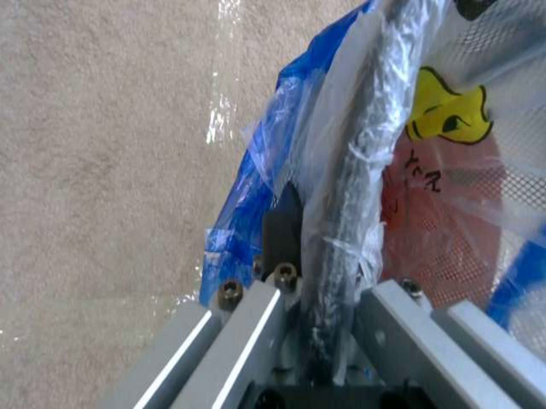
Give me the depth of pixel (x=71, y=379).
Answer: 31.2 cm
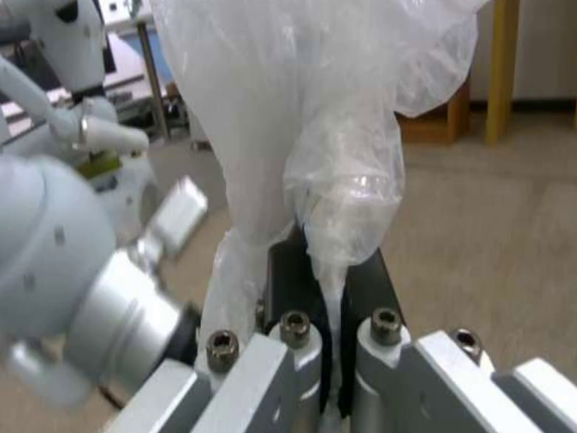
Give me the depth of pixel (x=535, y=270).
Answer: 95.4 cm
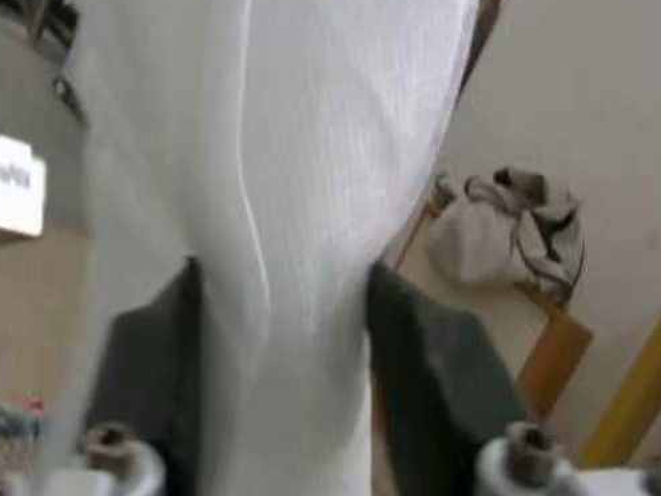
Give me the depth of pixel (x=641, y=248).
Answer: 193.5 cm
